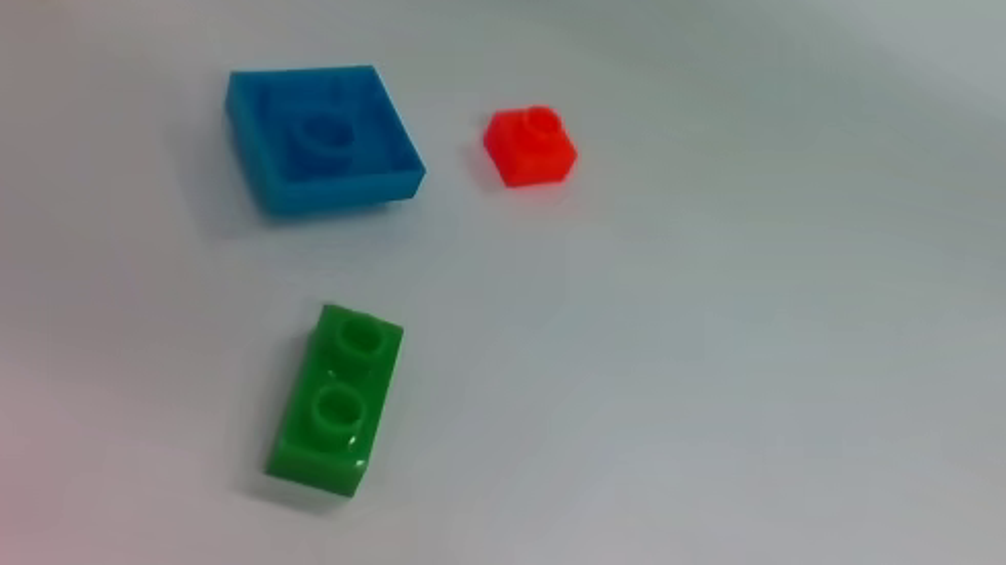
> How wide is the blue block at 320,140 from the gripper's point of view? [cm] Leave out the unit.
3.4
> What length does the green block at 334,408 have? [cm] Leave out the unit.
3.1
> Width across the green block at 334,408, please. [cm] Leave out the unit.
1.5
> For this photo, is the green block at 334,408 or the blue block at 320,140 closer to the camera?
green block
